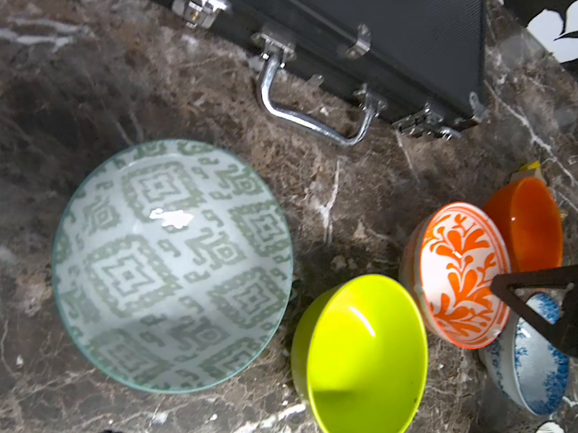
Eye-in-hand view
the grey-green bowl how wide
In millimeters, please. A rough figure will do. Answer: 115 mm
